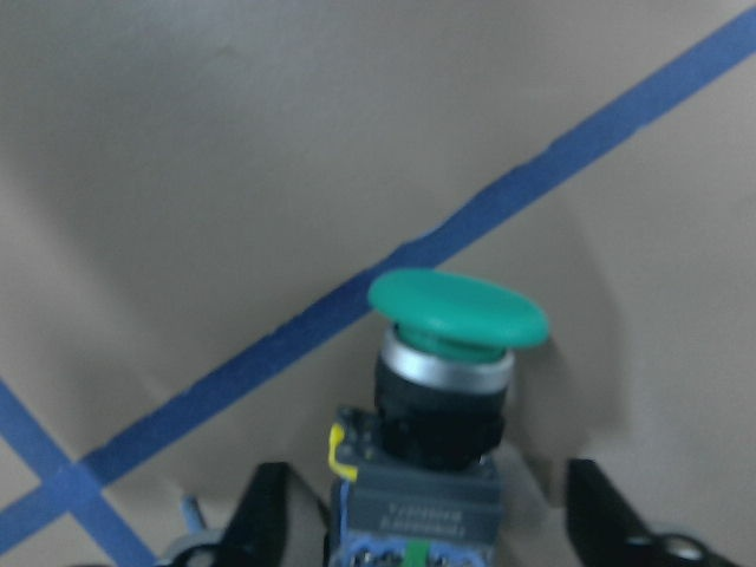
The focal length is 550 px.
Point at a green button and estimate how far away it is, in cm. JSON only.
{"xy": [450, 315], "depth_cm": 10.3}
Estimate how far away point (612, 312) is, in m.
0.144
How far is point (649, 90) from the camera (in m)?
0.135
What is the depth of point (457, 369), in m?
0.109
